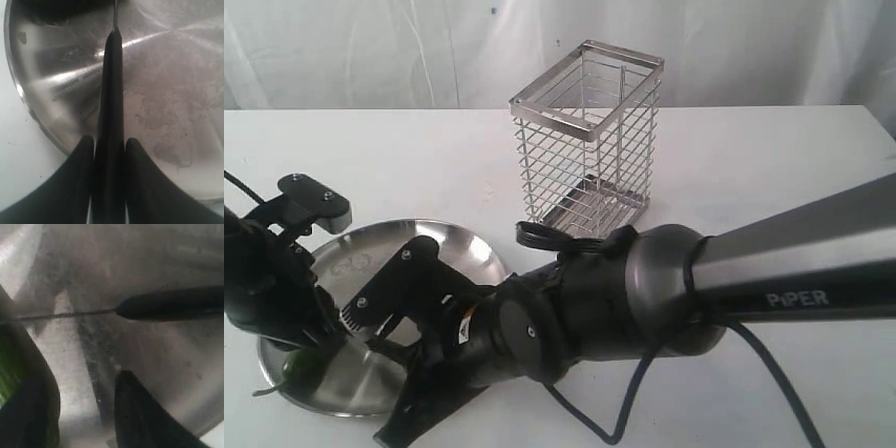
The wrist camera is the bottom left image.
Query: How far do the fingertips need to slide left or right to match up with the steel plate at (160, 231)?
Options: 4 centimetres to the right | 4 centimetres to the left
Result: 4 centimetres to the right
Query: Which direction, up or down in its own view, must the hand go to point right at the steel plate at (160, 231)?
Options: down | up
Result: up
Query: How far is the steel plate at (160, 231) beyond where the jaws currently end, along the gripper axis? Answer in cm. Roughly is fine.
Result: 7 centimetres
